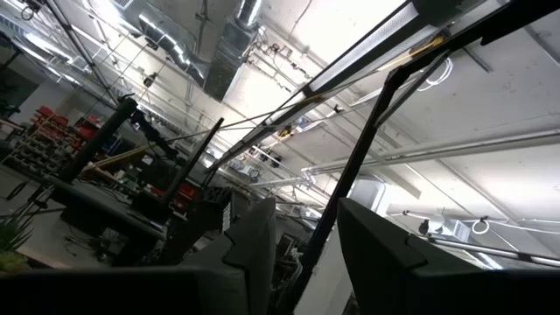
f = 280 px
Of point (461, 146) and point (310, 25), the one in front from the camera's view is point (310, 25).
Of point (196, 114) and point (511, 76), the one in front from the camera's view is point (511, 76).
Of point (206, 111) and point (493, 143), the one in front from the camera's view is point (493, 143).
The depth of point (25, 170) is three hundred ninety-six centimetres.
